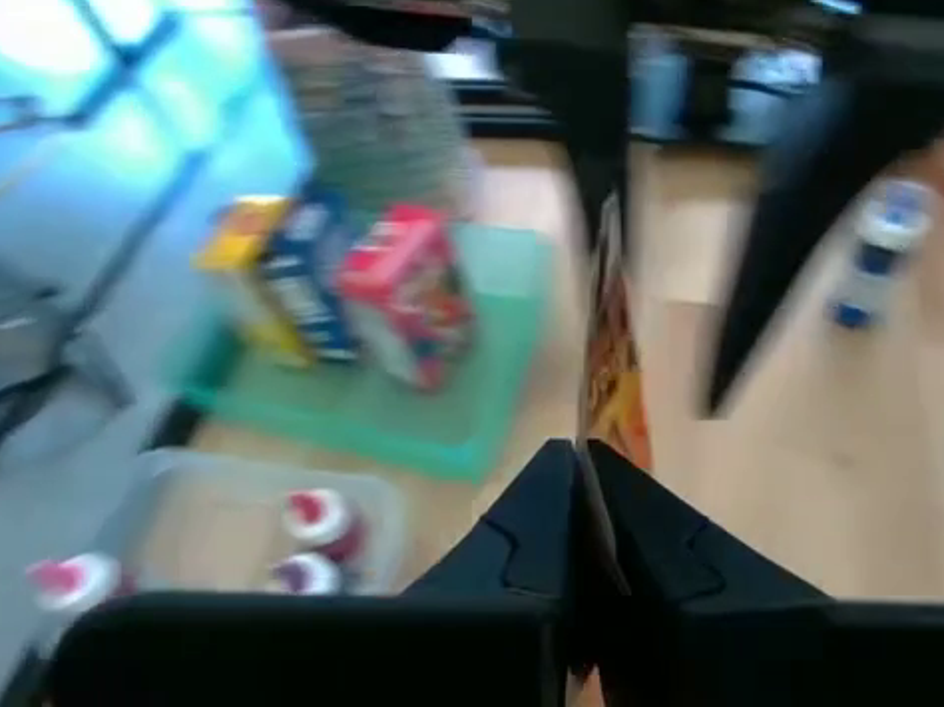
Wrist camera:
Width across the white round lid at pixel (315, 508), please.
3.5 centimeters
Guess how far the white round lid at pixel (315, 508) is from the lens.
34.0 centimeters
